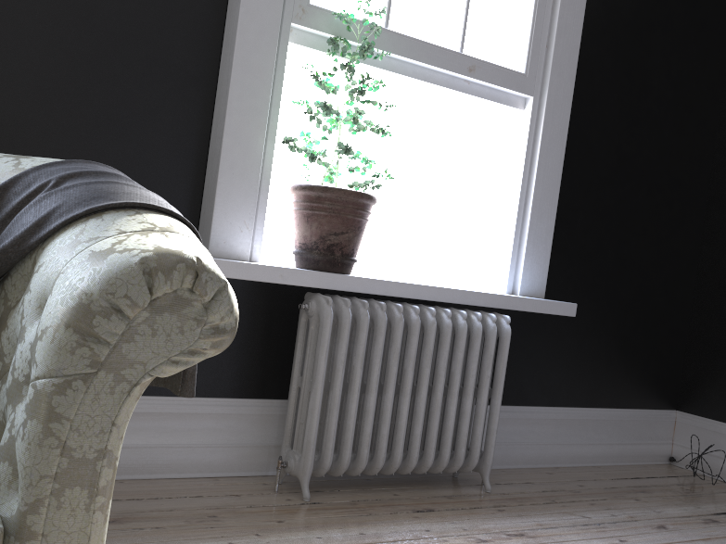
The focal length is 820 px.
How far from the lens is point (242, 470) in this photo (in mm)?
3482

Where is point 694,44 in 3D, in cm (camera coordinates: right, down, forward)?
(196, -135, 489)

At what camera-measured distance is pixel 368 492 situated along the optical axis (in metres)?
3.50

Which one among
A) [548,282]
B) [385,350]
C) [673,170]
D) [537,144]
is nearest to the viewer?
[385,350]

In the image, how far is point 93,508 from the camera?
1.51 meters

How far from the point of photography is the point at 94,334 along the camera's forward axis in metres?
1.50

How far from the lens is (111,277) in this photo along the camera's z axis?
1520 millimetres

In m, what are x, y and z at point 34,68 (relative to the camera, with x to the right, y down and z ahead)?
(-1.18, -0.73, 2.96)

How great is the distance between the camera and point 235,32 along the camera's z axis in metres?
3.22

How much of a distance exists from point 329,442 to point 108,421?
187cm

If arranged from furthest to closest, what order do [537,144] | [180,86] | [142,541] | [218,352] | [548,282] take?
[548,282], [537,144], [180,86], [142,541], [218,352]

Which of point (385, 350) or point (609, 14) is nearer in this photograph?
point (385, 350)

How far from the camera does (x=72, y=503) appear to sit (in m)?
1.49

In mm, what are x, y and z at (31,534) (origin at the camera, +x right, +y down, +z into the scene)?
(-593, 470, 1464)

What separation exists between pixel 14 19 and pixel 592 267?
3137 mm

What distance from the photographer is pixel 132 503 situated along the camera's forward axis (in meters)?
2.94

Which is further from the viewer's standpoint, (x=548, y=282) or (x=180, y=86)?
(x=548, y=282)

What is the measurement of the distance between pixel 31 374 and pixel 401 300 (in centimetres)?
249

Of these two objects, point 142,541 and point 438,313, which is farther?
point 438,313

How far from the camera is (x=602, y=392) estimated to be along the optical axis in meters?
4.71

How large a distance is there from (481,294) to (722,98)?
240 centimetres

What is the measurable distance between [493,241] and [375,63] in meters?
1.22

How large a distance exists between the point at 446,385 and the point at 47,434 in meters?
2.43
